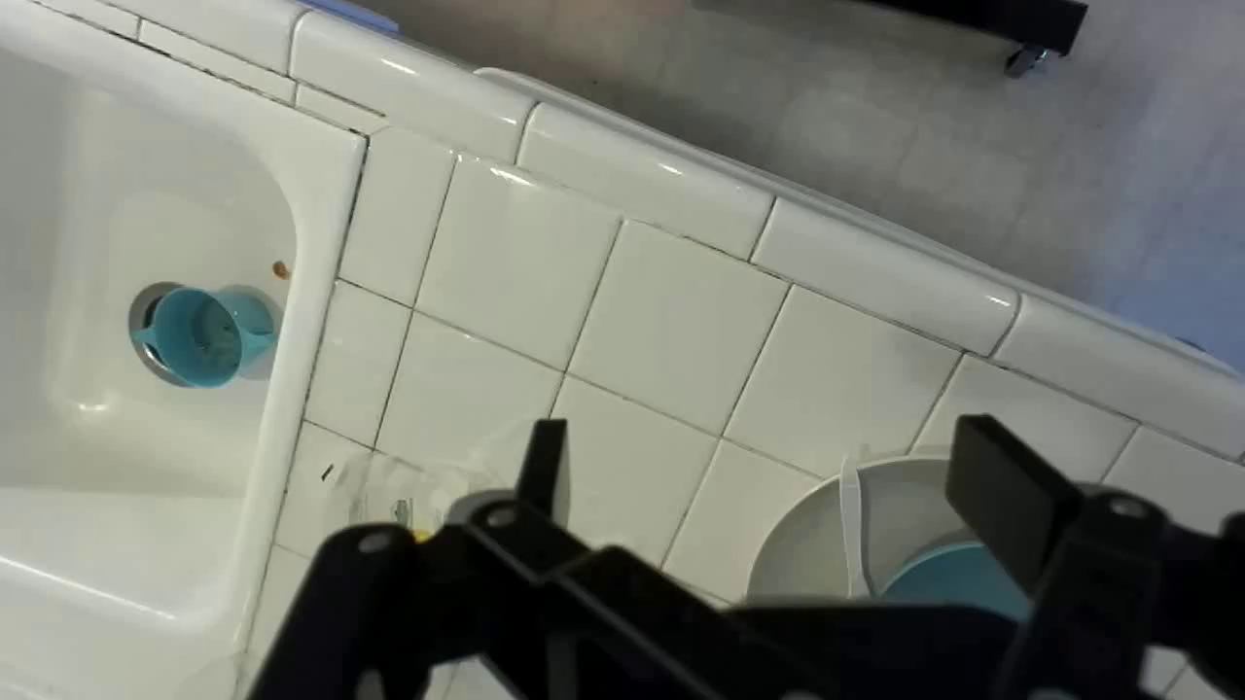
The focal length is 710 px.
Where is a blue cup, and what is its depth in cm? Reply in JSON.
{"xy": [209, 336], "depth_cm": 52.4}
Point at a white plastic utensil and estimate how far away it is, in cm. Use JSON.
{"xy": [849, 477], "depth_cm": 42.4}
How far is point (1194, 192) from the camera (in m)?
1.109
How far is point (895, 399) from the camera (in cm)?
44.3
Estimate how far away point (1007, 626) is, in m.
0.090
